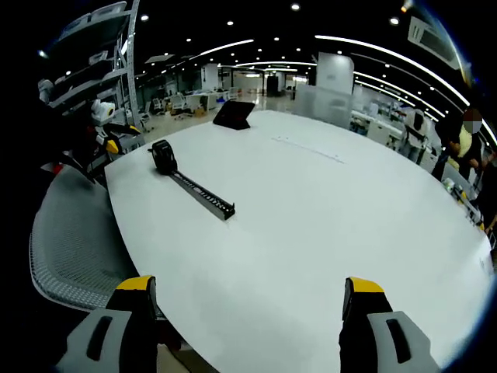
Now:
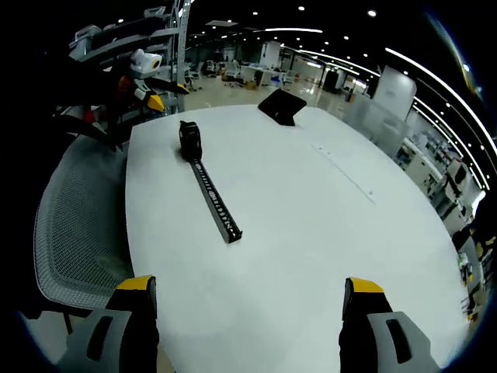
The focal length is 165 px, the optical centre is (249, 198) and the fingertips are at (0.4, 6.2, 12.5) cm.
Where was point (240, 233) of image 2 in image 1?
[232, 207]
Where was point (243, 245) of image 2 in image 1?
[238, 219]
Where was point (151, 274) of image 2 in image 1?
[150, 274]
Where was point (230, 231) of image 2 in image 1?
[223, 209]
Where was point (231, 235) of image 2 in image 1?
[225, 211]
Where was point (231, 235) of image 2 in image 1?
[225, 212]
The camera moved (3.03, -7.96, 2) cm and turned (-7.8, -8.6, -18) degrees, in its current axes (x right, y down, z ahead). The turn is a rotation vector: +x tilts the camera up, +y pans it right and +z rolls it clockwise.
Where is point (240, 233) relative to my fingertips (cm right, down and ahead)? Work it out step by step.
In image 1: (232, 207)
Lens distortion: small
Without the rotation = (232, 207) rotated by (7.8, 8.6, 18) degrees = (258, 183)
Disparity in y = 183 - 233 = -50 px
Pixels from centre = 183 - 198 = -15 px
Depth = (focal length * move down - pixels from centre * move ahead) / disparity = (165 * (-7.96) - (-15) * 2) / (-50) = (-1313.4 - (-30)) / (-50) = -1283.4 / (-50) = 25.7 cm
Right of the camera ≈ -1.6 cm
Down from the camera ≈ 5.6 cm
From the fingertips = (right, down, depth) - fingertips = (-1.6, 5.6, 25.7) - (0.4, 6.2, 12.5) = (-2.0, -0.6, 13.2) cm
Between the fingers? no
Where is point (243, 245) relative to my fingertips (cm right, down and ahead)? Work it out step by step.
In image 1: (238, 219)
Lens distortion: small
Without the rotation = (238, 219) rotated by (7.8, 8.6, 18) degrees = (260, 196)
Disparity in y = 196 - 245 = -49 px
Pixels from centre = 196 - 198 = -2 px
Depth = (focal length * move down - pixels from centre * move ahead) / disparity = (165 * (-7.96) - (-2) * 2) / (-49) = (-1313.4 - (-4)) / (-49) = -1309.4 / (-49) = 26.7 cm
Right of the camera ≈ -1.1 cm
Down from the camera ≈ 7.9 cm
From the fingertips = (right, down, depth) - fingertips = (-1.1, 7.9, 26.7) - (0.4, 6.2, 12.5) = (-1.5, 1.7, 14.2) cm
Between the fingers? no
